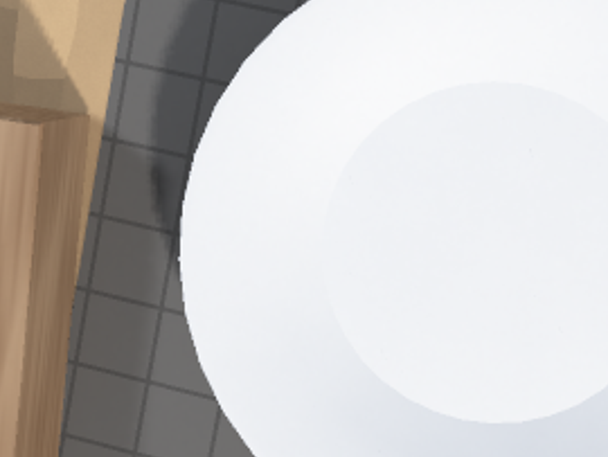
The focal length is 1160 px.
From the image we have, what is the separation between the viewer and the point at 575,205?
0.339 metres

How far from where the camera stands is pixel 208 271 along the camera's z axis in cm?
34.8

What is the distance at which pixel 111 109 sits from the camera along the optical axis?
36.7 centimetres

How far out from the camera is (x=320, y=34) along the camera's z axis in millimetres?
331
